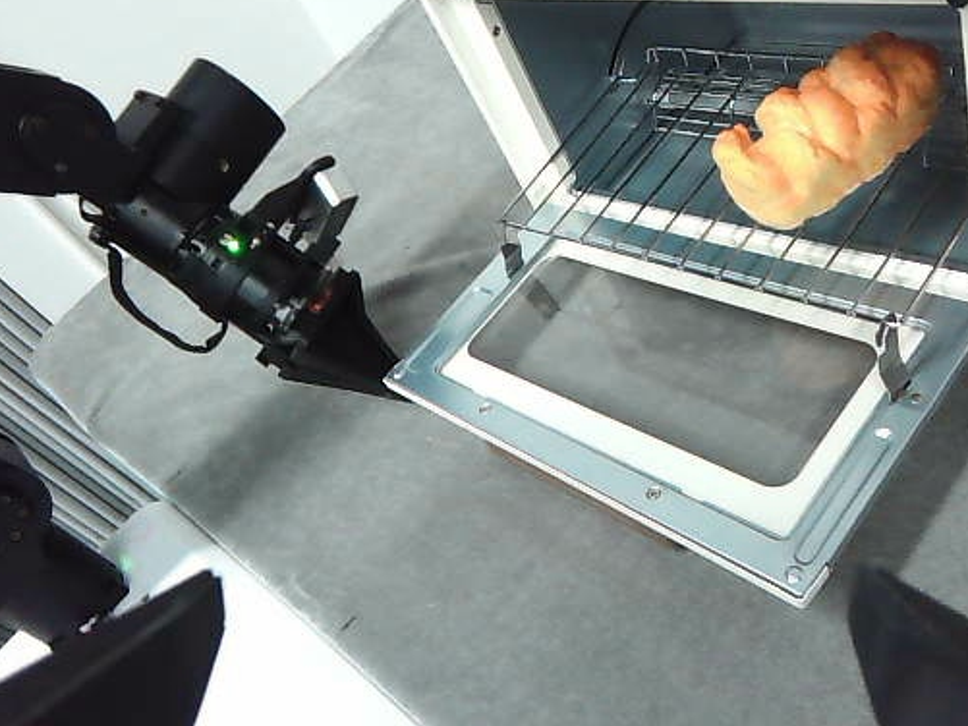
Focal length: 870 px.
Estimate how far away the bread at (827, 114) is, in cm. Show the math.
Real span ≈ 5.5 cm
Edges: (802, 80), (872, 177)
Span in the image = √((872 − 802)² + (177 − 80)²) = 120 px
Distance from the camera = focal length × real span ÷ span in the image = 870 × 5.5 ÷ 120 = 39.9 cm
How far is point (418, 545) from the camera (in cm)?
49.6
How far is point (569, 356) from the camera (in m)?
0.544
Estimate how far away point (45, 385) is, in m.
0.784
